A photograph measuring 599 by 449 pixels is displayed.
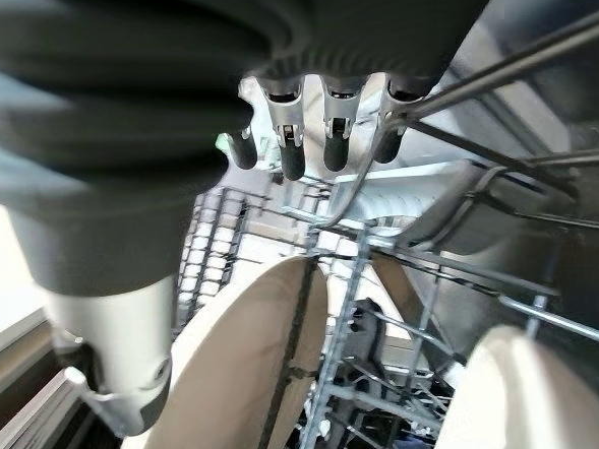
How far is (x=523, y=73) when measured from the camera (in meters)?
0.10

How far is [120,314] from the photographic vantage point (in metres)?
0.07

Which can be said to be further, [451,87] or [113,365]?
[451,87]

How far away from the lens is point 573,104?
0.543 feet

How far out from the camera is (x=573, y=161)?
0.546 feet

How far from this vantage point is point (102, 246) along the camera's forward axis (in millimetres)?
57

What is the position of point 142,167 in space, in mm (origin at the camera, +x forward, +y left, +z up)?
(53, 26, 9)

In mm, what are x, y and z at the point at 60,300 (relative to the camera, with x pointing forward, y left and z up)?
(61, 47, -15)

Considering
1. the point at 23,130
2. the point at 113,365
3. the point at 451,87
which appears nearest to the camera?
the point at 23,130

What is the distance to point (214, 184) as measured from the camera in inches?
2.52

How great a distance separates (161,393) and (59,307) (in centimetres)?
3.9

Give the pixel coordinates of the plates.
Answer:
(238, 372)

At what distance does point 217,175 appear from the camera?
63 mm

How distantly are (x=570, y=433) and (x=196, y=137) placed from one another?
139mm

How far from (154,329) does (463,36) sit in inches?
3.65

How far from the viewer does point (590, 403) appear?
0.350 ft

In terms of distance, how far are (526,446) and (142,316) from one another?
0.419 ft

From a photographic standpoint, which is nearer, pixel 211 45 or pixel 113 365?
pixel 211 45
